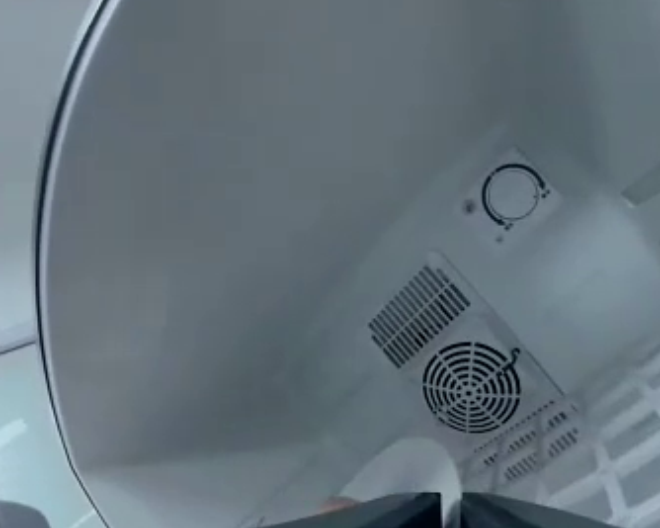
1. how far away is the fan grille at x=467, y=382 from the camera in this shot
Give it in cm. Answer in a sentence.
The fan grille at x=467, y=382 is at a depth of 20.4 centimeters.
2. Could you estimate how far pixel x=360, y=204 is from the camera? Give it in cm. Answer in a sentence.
Pixel x=360, y=204 is at a depth of 18.6 centimeters.
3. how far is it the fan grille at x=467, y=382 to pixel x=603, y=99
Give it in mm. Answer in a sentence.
A straight line from the fan grille at x=467, y=382 to pixel x=603, y=99 would be 207 millimeters long.
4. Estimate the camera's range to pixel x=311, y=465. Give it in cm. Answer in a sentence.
Seen from the camera, pixel x=311, y=465 lies at a depth of 26.8 centimeters.
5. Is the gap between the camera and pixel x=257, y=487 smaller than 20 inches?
yes
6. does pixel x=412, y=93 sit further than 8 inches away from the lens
no
